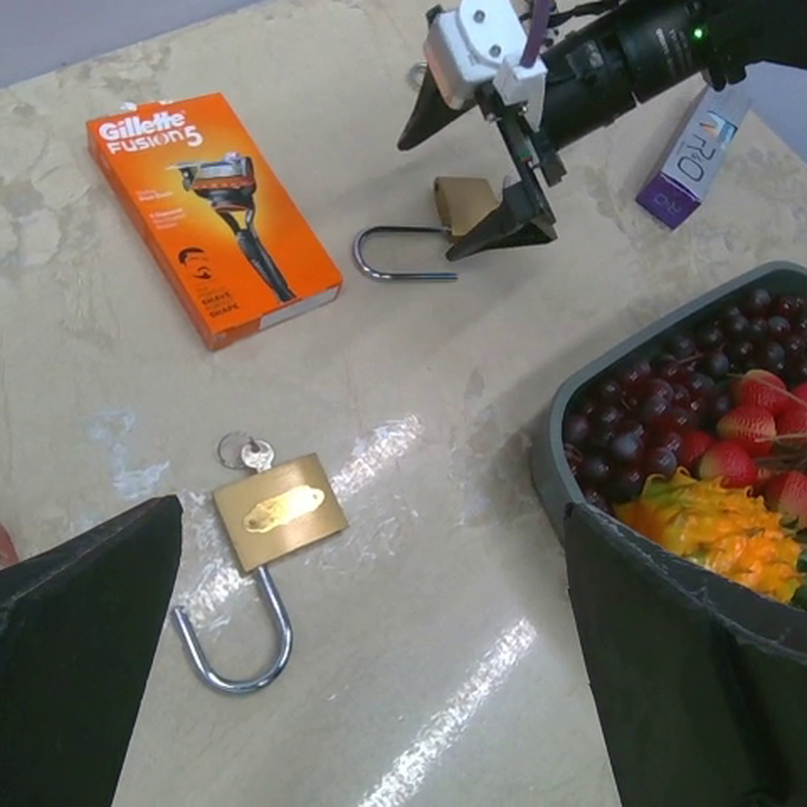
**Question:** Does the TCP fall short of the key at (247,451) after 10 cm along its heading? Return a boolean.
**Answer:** true

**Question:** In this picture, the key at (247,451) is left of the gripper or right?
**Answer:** left

